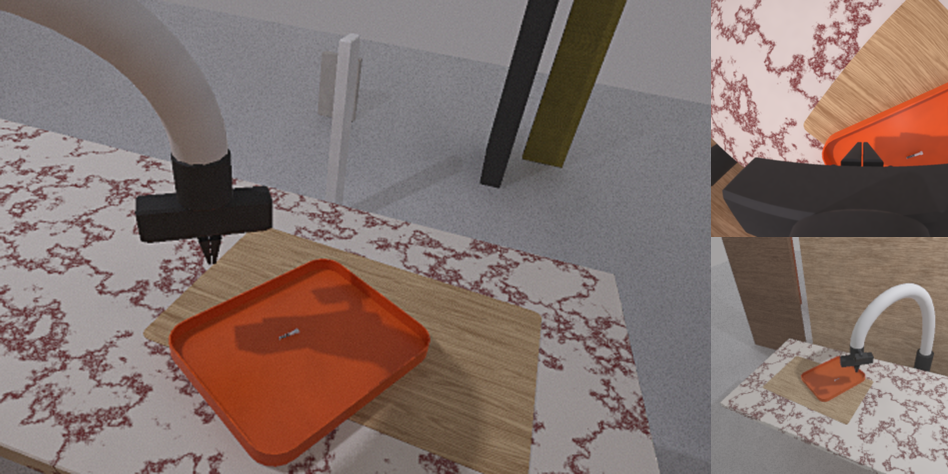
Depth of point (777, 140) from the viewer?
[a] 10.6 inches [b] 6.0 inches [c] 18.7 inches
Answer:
[a] 10.6 inches
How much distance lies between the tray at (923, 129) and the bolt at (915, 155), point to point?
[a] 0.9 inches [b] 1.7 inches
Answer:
[b] 1.7 inches
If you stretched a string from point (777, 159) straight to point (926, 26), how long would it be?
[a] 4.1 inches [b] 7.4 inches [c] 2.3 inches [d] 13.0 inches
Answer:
[d] 13.0 inches
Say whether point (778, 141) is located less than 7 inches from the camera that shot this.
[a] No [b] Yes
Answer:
[a] No
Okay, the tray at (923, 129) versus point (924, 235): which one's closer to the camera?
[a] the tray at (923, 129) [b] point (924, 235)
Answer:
[b] point (924, 235)
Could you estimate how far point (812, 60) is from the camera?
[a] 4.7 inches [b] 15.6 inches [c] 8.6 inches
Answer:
[c] 8.6 inches
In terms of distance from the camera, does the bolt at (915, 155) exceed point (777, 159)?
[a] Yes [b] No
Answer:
[b] No
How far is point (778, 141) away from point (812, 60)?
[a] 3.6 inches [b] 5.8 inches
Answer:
[b] 5.8 inches
